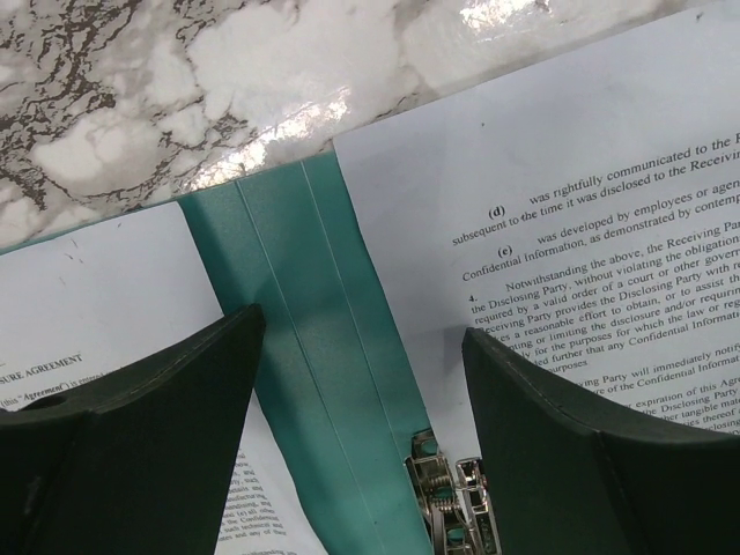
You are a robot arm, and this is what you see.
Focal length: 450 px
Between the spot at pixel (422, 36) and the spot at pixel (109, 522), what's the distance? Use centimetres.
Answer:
12.6cm
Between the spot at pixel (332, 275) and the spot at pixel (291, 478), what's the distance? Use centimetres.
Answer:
9.0cm
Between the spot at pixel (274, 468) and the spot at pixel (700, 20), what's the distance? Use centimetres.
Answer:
19.7cm
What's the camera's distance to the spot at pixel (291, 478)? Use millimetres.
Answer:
181mm
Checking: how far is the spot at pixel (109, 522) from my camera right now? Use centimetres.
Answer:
7.1cm
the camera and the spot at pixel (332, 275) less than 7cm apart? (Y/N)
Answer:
N
